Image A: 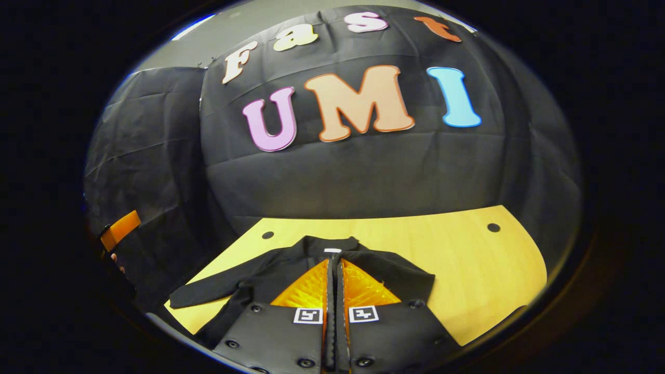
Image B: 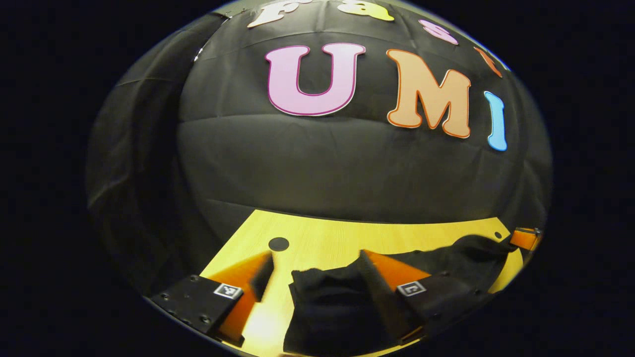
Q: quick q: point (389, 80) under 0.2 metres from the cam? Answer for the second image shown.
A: no
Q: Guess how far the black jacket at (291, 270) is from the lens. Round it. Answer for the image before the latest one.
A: 0.46 metres
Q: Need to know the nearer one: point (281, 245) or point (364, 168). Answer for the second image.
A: point (281, 245)
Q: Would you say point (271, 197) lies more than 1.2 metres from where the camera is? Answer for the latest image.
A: no
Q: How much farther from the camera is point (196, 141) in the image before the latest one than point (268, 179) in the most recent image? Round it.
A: 0.34 metres
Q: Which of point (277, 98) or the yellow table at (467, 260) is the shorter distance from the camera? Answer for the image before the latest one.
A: the yellow table at (467, 260)
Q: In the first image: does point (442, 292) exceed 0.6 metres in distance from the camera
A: no
